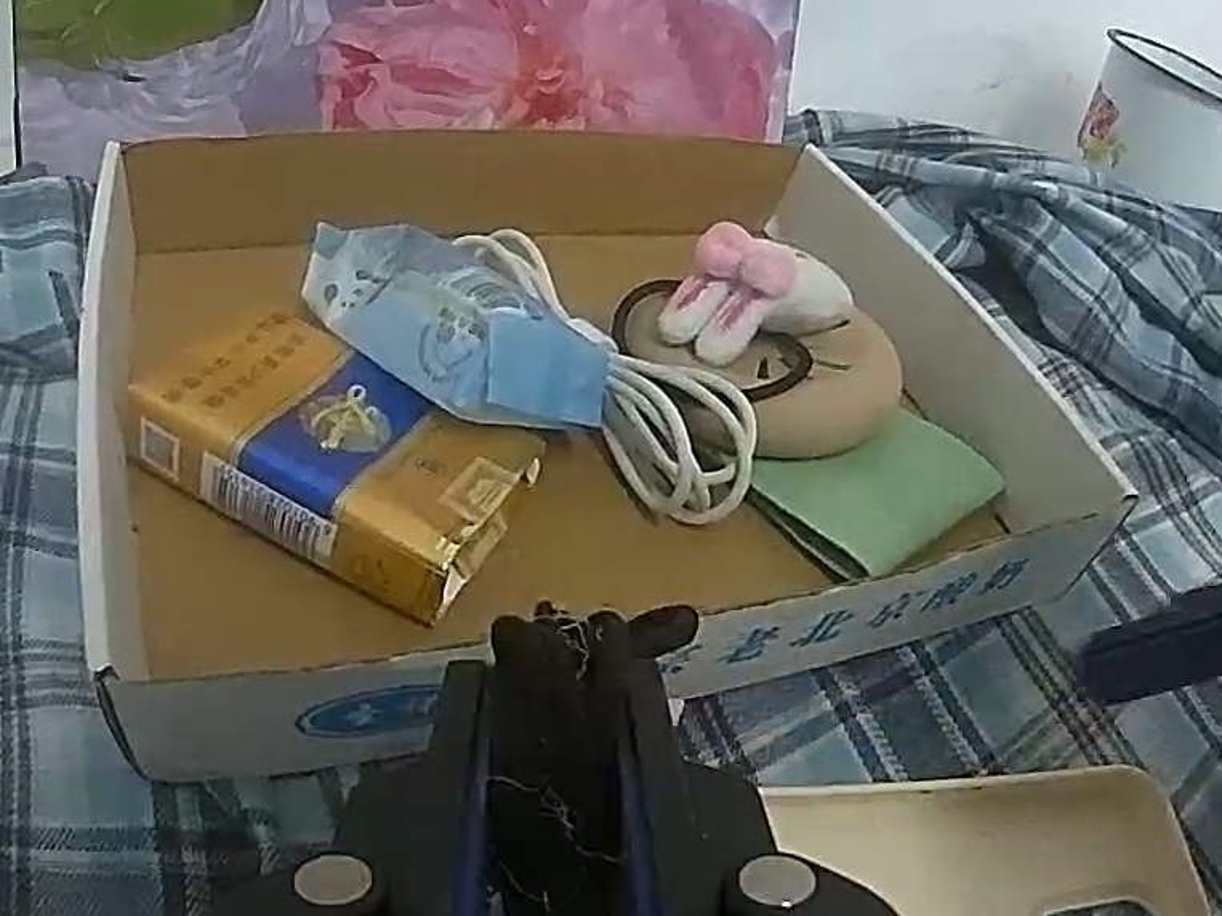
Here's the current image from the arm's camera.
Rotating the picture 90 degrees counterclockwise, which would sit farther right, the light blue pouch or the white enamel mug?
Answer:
the light blue pouch
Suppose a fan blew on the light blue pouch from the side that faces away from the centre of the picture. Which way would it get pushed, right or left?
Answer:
right
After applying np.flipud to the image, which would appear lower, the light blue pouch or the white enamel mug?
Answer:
the white enamel mug
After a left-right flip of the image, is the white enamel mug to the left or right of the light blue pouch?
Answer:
left
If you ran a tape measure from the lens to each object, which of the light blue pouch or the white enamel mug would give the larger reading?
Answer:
the white enamel mug
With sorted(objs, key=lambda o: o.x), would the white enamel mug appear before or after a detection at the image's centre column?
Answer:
after
